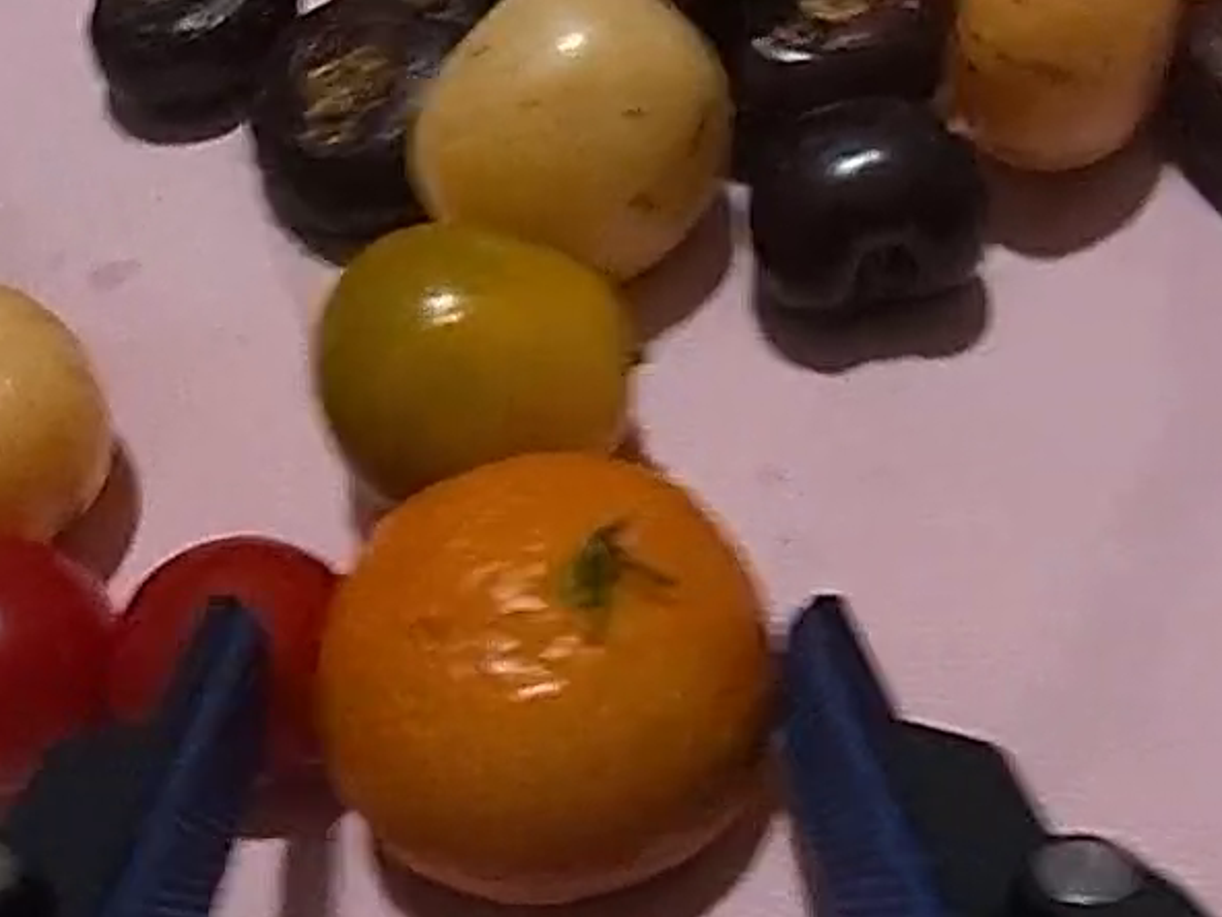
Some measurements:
Moving the small orange at (543, 647) toward the pale yellow fruit at (579, 124): up or down, as seen in the picture?
Answer: up
Is the small orange at (543, 647) narrow enough for a 3cm grip? Return a boolean.
Answer: false
Tell me whether the small orange at (543, 647) has to head closer to the camera or farther from the camera to reach the pale yellow fruit at (579, 124).
Answer: farther
